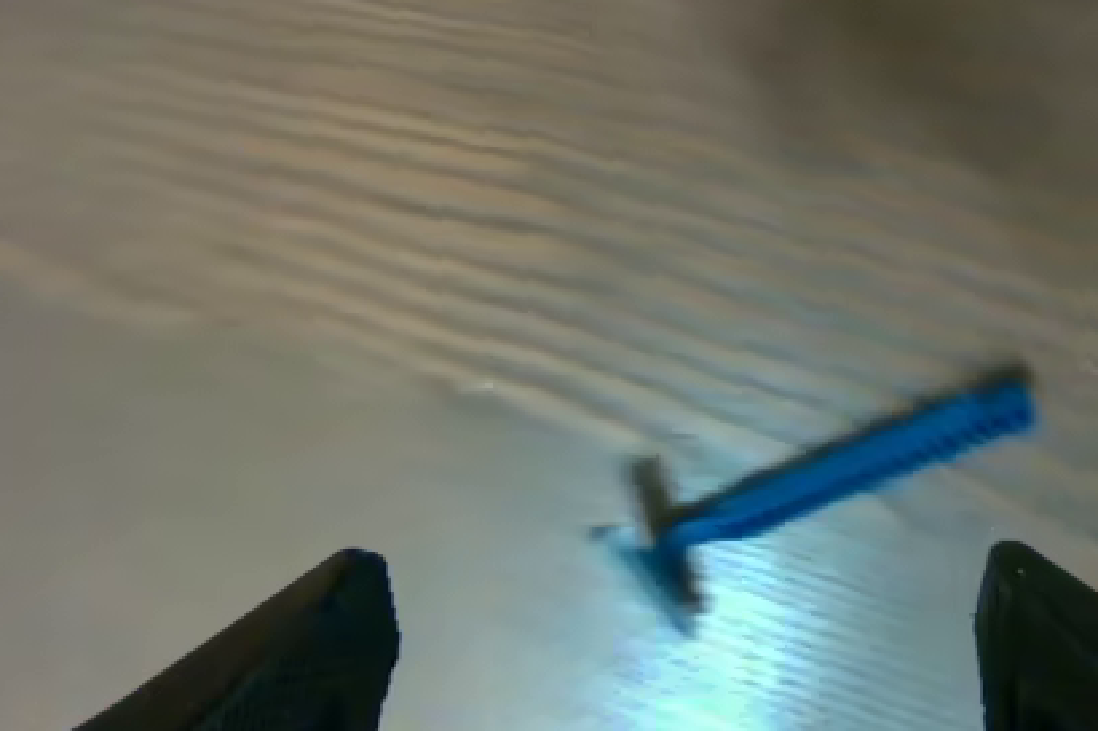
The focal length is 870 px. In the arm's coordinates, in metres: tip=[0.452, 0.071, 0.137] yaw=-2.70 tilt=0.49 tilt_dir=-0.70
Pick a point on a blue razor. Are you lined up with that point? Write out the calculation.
Blue razor: at (831, 480)
Spot straight below the gripper: (772, 400)
Gap right in the image ≈ 0.017 m
Gap up in the image ≈ -0.021 m
Image right, in the arm's axes = (cos(yaw), sin(yaw)) = (cos(-2.70), sin(-2.70)) = (-0.904, -0.427)
Image up, in the arm's axes = (-sin(yaw), cos(yaw)) = (0.427, -0.904)
Move = gap right × image right + gap up × image up = 0.017 × (-0.904, -0.427) + (-0.021) × (0.427, -0.904) = (-0.024, 0.012) m
New position = tip + move = (0.452, 0.071) + (-0.024, 0.012) = (0.428, 0.083) m
Distance to move = √((-0.024)² + 0.012²) = 0.027 m
Lined up (within 0.02 m)? 0.027 ≥ 0.02, so no
